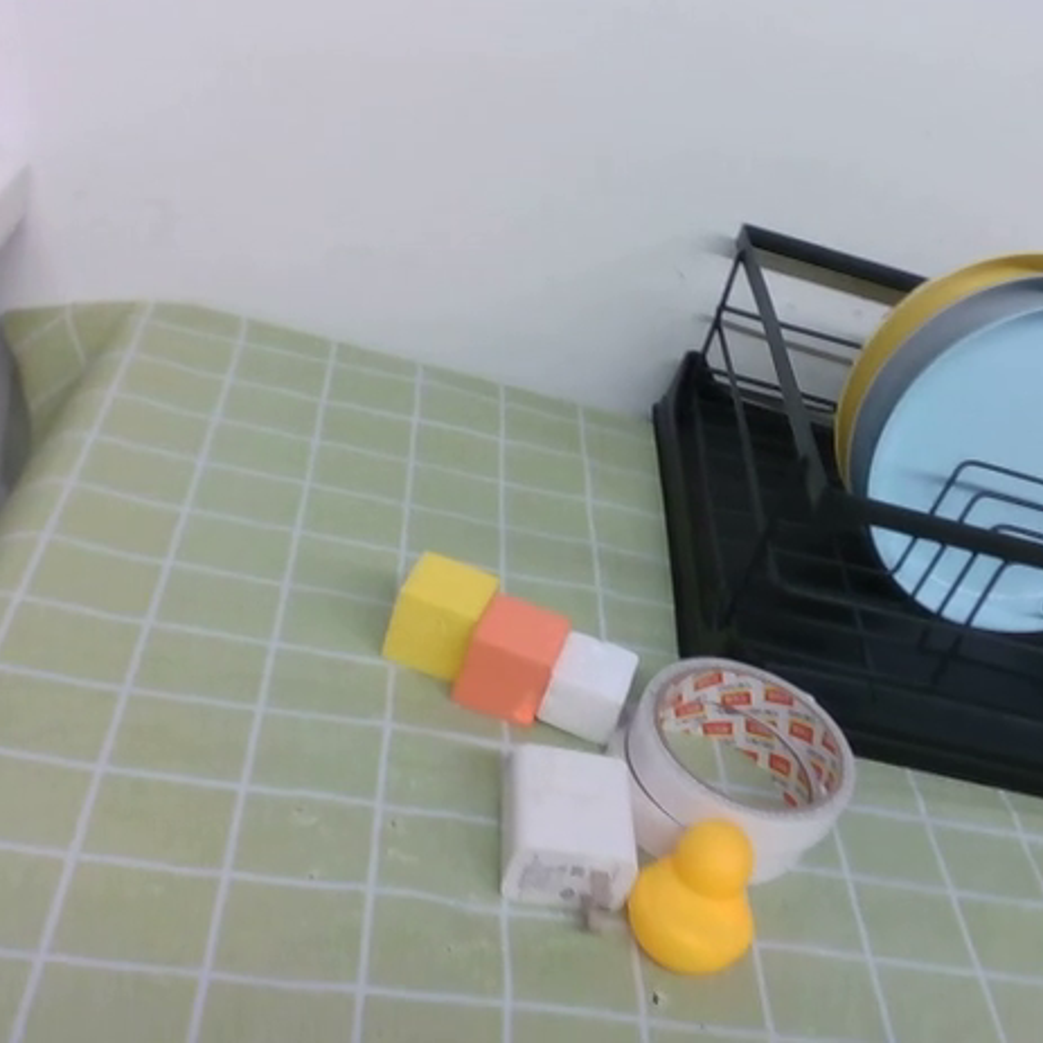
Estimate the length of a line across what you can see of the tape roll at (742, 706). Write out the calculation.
Actual span ≈ 9.6 cm
Edge pixels: (617, 736), (848, 803)
Span in the image = √((848 - 617)² + (803 - 736)²) = 241 px
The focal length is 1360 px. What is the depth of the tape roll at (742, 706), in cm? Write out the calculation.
Distance from the camera = focal length · actual span / span in the image = 1360 · 9.6 / 241 = 54.2 cm
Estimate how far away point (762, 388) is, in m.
0.840
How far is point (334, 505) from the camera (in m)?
0.649
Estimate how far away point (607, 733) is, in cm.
56.7
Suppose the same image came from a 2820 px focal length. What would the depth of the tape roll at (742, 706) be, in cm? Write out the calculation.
Distance from the camera = focal length · actual span / span in the image = 2820 · 9.6 / 241 = 112.3 cm
